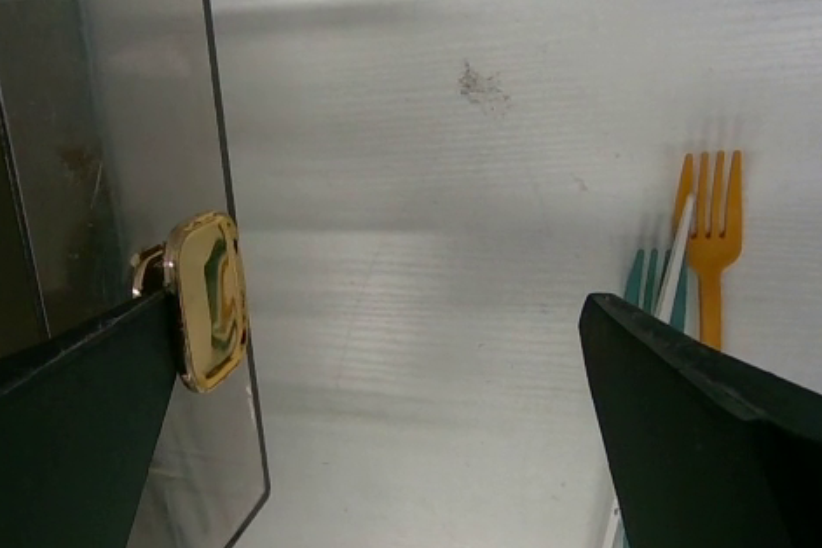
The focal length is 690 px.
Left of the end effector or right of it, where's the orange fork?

For the orange fork, it's right.

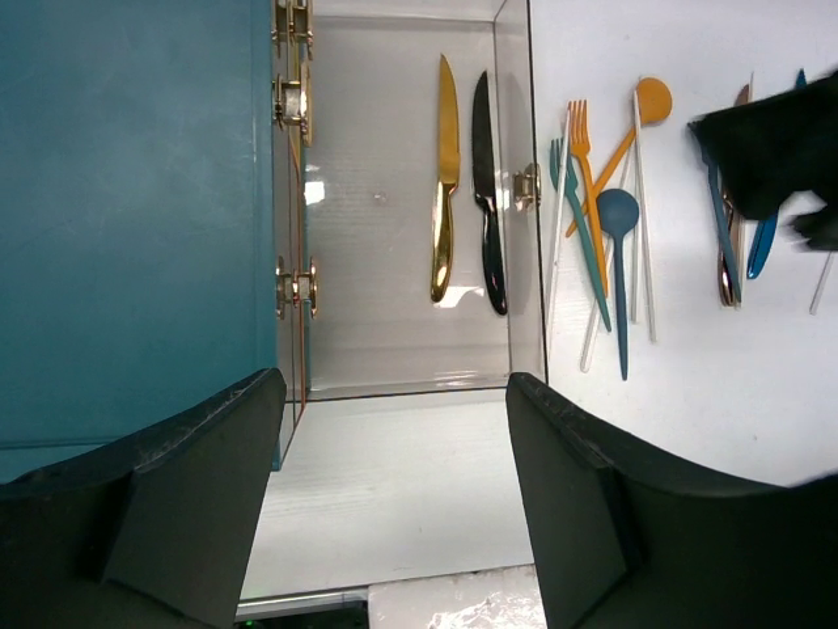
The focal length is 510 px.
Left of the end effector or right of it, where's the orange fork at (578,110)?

For the orange fork at (578,110), it's right.

